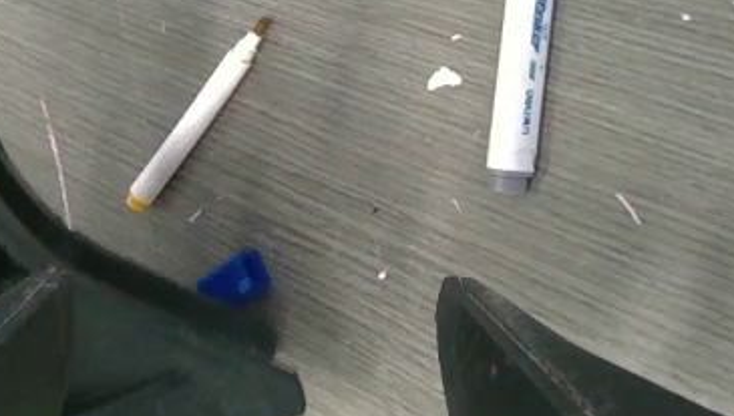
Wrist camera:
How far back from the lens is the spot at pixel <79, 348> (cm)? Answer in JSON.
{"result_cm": 21.8}
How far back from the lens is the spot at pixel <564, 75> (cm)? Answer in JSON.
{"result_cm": 24.5}
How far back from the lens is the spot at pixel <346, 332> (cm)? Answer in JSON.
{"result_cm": 28.1}
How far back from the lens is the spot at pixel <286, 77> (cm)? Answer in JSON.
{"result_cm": 29.1}
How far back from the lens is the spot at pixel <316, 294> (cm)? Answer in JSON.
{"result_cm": 28.7}
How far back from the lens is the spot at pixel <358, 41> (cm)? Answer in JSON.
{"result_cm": 27.7}
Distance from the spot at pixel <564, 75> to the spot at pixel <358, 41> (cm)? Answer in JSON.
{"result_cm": 6.7}
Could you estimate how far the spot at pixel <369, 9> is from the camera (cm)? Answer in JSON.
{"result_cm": 27.5}
